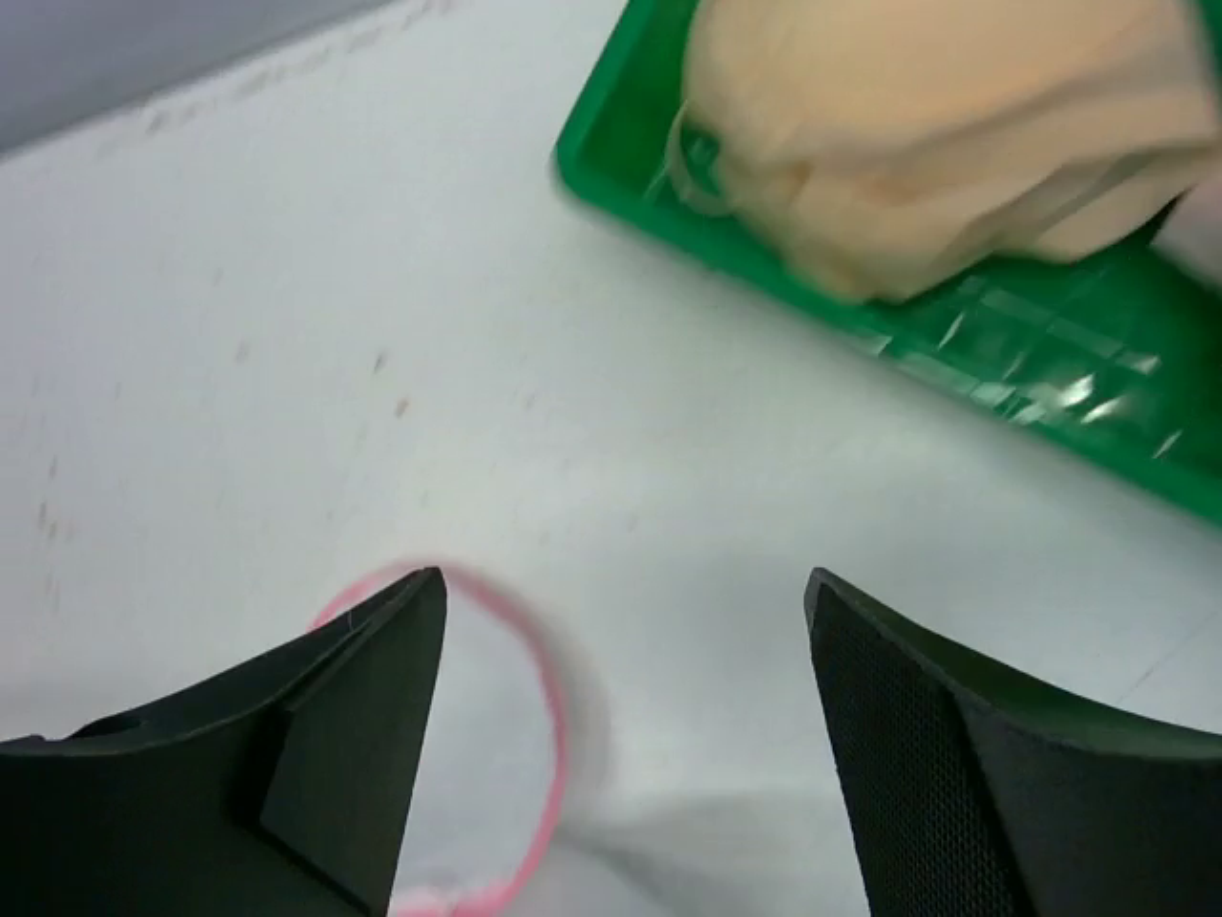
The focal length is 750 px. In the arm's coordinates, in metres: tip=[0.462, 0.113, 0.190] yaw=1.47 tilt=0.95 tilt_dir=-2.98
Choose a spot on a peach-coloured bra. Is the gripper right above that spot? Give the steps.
Peach-coloured bra: pixel (917, 115)
Going straight down, the gripper lands at: (769, 525)
Error right in the picture: about 0.060 m
Error up in the picture: about 0.136 m
Picture right, in the arm's axes = (cos(yaw), sin(yaw)) = (cos(1.47), sin(1.47)) = (0.101, 0.995)
Picture up, in the arm's axes = (-sin(yaw), cos(yaw)) = (-0.995, 0.101)
Move = error right * picture right + error up * picture up = 0.060 * (0.101, 0.995) + 0.136 * (-0.995, 0.101) = (-0.129, 0.073) m
Goal = tip + move = (0.462, 0.113) + (-0.129, 0.073) = (0.333, 0.186) m
Distance to move = sqrt((-0.129)^2 + 0.073^2) = 0.148 m
Lined up (within 0.02 m)? 0.148 >= 0.02, so no
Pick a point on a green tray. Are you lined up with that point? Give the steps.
Green tray: pixel (1041, 344)
Going straight down, the gripper lands at: (769, 525)
Error right in the picture: about 0.103 m
Error up in the picture: about 0.068 m
Picture right, in the arm's axes = (cos(yaw), sin(yaw)) = (cos(1.47), sin(1.47)) = (0.101, 0.995)
Picture up, in the arm's axes = (-sin(yaw), cos(yaw)) = (-0.995, 0.101)
Move = error right * picture right + error up * picture up = 0.103 * (0.101, 0.995) + 0.068 * (-0.995, 0.101) = (-0.057, 0.109) m
Goal = tip + move = (0.462, 0.113) + (-0.057, 0.109) = (0.405, 0.222) m
Distance to move = sqrt((-0.057)^2 + 0.109^2) = 0.123 m
Lined up (within 0.02 m)? 0.123 >= 0.02, so no
